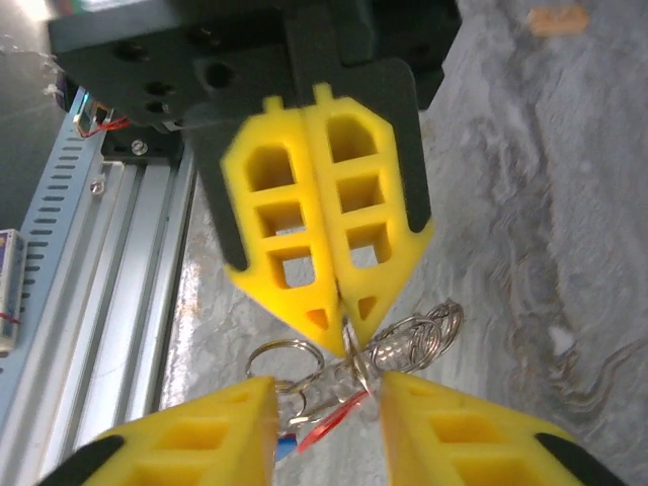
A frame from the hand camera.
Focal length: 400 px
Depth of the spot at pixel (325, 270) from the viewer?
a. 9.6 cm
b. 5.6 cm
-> a
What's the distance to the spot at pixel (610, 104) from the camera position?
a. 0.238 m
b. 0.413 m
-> b
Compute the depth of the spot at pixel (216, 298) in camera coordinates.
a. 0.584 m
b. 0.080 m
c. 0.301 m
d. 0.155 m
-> c
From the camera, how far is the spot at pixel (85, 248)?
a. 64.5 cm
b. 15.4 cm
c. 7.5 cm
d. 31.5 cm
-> d
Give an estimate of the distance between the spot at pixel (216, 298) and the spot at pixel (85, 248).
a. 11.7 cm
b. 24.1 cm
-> a
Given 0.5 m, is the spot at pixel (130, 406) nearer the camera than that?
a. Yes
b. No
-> a
